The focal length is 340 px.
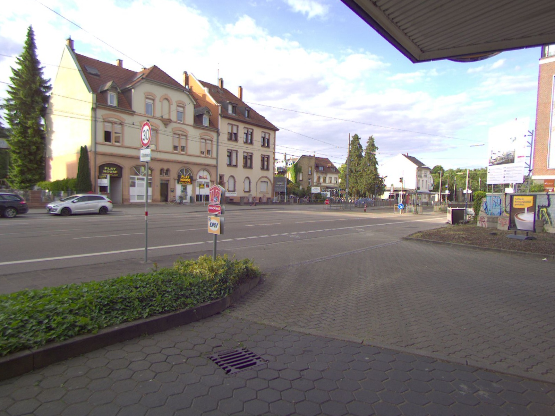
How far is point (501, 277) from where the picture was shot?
6.89 meters

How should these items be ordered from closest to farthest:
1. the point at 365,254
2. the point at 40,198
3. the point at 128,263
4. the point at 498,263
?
the point at 128,263 < the point at 498,263 < the point at 365,254 < the point at 40,198

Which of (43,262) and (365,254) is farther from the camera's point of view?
(365,254)

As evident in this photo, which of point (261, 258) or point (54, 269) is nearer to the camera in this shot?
point (54, 269)

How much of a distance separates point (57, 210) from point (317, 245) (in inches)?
786

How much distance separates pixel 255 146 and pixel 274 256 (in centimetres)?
4222

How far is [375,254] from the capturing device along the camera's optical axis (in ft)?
32.8

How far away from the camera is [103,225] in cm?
1515

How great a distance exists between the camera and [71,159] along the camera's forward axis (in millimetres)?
34123

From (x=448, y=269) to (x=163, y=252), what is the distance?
720 centimetres

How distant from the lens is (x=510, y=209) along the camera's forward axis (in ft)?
42.6

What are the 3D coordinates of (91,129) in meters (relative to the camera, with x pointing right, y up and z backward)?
(-17.70, 7.20, -31.57)

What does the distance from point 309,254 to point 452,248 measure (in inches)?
182

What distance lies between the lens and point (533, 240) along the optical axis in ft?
36.2

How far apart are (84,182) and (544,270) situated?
33330 mm

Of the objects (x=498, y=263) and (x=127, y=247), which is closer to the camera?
(x=498, y=263)

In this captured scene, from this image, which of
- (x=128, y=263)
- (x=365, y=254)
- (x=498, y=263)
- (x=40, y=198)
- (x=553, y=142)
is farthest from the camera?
(x=553, y=142)

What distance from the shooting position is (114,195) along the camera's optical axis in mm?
35394

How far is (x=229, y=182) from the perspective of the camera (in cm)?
4676

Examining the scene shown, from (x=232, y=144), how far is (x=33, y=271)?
135 ft

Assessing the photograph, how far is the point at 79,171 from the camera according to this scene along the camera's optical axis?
100ft

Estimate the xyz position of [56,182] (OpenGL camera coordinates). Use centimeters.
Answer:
(-2207, 249, -3299)

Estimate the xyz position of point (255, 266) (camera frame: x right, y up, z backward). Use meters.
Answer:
(-0.54, -1.34, -8.12)
